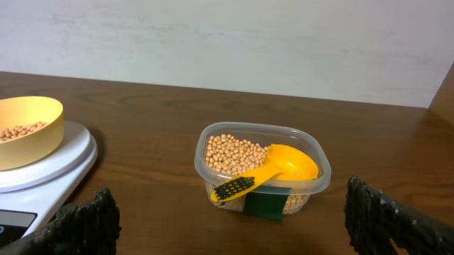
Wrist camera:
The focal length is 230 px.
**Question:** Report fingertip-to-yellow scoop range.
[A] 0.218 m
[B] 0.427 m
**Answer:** [A] 0.218 m

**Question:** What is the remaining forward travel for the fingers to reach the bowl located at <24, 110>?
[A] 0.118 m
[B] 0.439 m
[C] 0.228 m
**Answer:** [C] 0.228 m

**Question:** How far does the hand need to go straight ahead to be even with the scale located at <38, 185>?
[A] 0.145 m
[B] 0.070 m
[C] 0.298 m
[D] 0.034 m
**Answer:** [A] 0.145 m

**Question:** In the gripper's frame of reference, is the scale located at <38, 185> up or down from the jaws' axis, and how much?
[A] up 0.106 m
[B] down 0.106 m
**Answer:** [B] down 0.106 m

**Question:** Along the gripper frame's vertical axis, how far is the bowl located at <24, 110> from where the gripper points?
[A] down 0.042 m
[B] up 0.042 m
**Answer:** [A] down 0.042 m

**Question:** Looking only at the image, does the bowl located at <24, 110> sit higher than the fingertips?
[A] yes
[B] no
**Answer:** [A] yes

